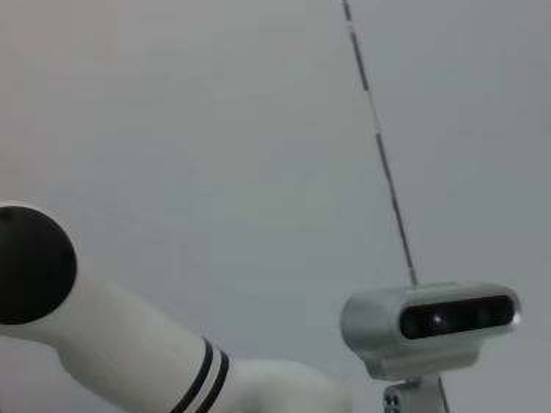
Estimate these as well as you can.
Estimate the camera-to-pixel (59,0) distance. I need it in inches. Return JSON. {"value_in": 34.1}
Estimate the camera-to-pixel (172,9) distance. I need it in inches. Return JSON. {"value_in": 33.8}
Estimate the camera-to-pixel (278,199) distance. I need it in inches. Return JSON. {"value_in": 34.2}
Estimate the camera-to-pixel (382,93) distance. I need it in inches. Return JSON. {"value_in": 33.1}
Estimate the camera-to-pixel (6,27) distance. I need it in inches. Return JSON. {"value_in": 34.3}
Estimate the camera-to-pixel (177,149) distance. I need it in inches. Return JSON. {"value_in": 34.4}
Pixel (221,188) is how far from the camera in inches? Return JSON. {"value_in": 34.4}
